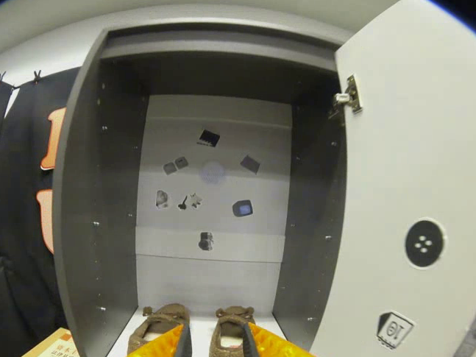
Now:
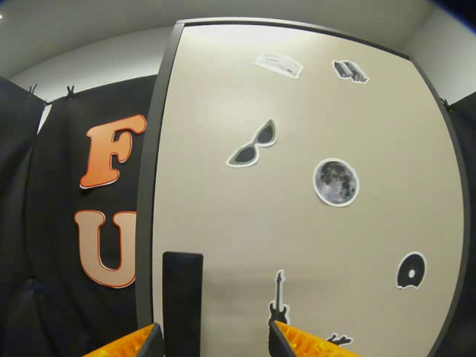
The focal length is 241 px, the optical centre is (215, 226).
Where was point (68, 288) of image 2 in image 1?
[34, 266]
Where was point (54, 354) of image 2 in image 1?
[26, 328]
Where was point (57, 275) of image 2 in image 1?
[23, 253]
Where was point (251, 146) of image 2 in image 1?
moved
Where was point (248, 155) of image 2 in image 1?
moved
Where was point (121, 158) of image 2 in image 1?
hidden
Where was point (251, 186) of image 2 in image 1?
moved
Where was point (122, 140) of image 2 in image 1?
hidden
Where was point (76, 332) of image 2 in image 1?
[44, 308]
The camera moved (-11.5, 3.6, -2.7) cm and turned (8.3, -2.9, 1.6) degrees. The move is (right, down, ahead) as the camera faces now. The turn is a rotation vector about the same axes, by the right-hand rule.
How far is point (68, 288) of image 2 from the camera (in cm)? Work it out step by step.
Same point in image 1: (34, 266)
Lens distortion: too large to triangulate
Depth ≈ 79.9 cm
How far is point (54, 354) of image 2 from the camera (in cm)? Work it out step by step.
Same point in image 1: (26, 328)
Lens distortion: too large to triangulate
Depth ≈ 71.3 cm
